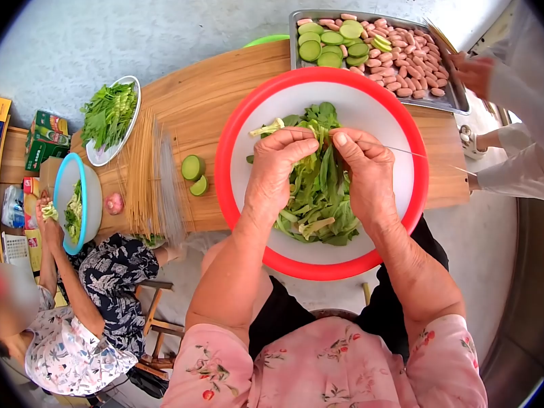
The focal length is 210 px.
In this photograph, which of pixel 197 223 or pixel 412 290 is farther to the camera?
pixel 197 223

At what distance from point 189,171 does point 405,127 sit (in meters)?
0.472

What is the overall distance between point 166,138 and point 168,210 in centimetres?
20.2

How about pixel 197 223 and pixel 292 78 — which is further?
pixel 197 223

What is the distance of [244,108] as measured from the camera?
346 millimetres

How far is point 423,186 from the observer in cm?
28.8

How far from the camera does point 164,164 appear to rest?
20.25 inches

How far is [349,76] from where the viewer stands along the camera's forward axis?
30.6 centimetres

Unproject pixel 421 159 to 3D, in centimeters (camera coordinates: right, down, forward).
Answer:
(25.6, -7.6, 28.6)

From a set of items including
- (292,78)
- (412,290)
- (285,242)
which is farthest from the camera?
(285,242)

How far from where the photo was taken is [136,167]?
20.68 inches

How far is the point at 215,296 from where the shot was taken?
0.251m

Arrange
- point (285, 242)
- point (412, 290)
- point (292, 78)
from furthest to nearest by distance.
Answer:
point (285, 242)
point (292, 78)
point (412, 290)

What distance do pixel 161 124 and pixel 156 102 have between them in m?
0.105

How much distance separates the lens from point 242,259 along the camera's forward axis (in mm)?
260

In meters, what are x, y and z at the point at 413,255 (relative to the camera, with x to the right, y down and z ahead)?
(0.179, 0.065, 0.214)

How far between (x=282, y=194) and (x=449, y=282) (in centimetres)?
26.9

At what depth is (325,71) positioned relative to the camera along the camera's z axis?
1.034 ft

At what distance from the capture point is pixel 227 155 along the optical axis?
35.9 centimetres

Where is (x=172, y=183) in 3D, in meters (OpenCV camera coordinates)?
(-0.265, -0.055, 0.510)

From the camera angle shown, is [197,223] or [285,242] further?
[197,223]

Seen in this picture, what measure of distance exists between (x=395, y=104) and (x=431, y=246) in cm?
25.0

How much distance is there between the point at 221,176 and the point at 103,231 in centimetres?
61.4
